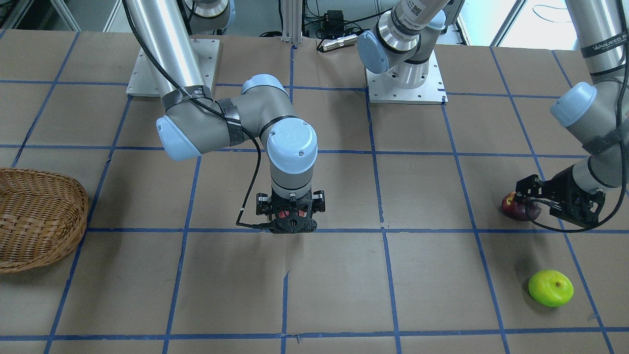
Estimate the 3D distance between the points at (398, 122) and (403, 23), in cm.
31.0
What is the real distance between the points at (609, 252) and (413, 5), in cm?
78.2
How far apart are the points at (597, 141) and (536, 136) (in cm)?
48.6
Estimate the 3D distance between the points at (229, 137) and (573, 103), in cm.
60.0
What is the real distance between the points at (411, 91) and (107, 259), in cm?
96.1
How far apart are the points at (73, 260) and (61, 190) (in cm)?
17.8
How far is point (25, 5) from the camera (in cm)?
235.7
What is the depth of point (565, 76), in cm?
116.8
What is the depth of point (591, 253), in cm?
86.3
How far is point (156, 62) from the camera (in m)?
0.53
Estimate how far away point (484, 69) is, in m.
1.17
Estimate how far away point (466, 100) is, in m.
1.10
